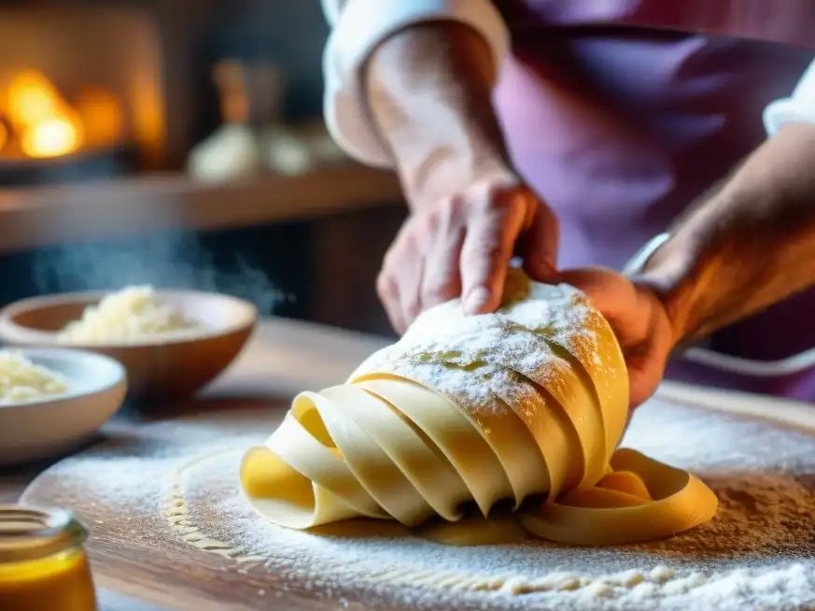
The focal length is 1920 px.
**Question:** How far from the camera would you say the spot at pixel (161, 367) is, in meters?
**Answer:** 1.178 m

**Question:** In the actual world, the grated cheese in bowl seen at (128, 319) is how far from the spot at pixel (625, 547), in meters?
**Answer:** 0.412 m

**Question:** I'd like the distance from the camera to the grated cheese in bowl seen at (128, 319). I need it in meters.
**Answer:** 1.210 m

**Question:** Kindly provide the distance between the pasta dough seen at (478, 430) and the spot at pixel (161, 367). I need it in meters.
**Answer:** 0.308 m

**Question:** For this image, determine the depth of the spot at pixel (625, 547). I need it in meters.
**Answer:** 0.945 m

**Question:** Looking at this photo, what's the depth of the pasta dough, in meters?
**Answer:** 0.941 m

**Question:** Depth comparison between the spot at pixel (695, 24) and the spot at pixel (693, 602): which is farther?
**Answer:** The spot at pixel (695, 24)

